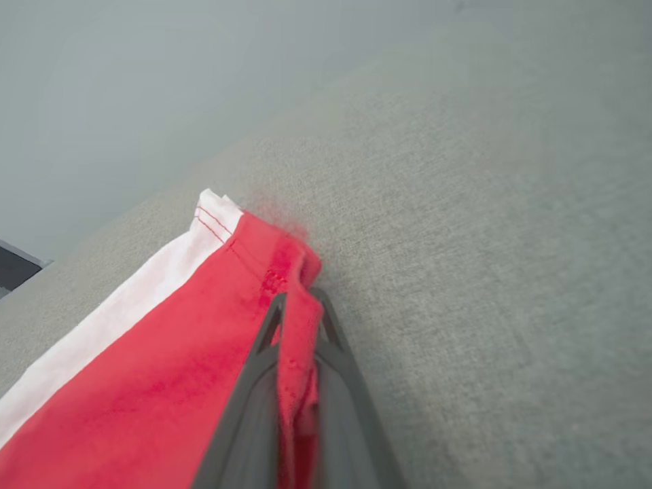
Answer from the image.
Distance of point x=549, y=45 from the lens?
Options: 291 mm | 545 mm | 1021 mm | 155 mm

155 mm

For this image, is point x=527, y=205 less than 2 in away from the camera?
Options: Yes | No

No

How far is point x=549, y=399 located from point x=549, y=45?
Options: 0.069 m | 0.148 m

0.148 m

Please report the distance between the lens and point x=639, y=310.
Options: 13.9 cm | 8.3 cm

8.3 cm

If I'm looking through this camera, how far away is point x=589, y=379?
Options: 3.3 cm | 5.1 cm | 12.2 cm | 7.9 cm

7.9 cm

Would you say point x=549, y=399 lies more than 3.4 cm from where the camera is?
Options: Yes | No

Yes

